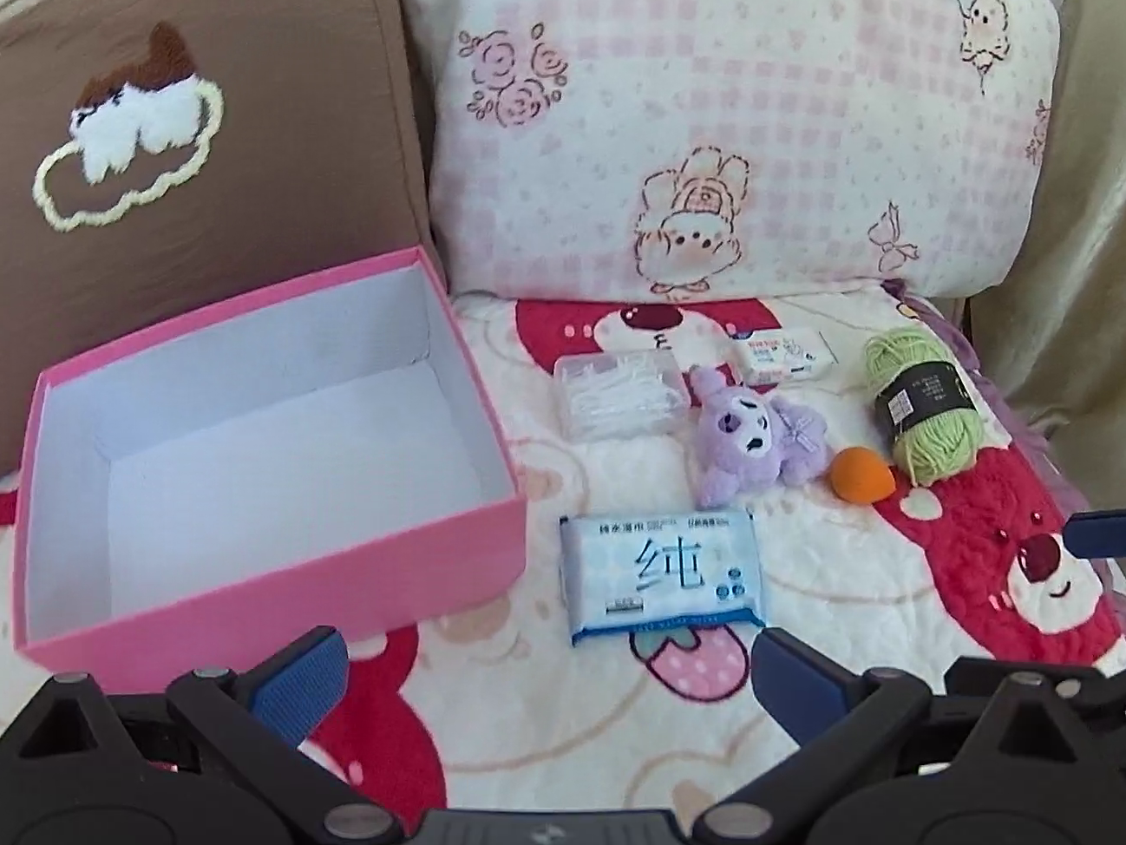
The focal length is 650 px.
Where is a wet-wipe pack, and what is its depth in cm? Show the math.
Position in the image: (660, 577)
Edge pixels: (562, 580), (761, 565)
Apparent size = √((761 − 562)² + (580 − 565)²) = 200 px
Real size ≈ 12.4 cm
Depth = focal length × real size ÷ apparent size = 650 × 12.4 ÷ 200 = 40.3 cm
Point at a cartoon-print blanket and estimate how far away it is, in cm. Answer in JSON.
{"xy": [596, 476], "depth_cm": 44.3}
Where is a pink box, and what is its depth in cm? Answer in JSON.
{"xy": [261, 546], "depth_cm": 40.3}
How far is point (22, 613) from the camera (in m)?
0.259
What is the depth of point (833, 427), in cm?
47.1
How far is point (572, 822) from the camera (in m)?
0.061
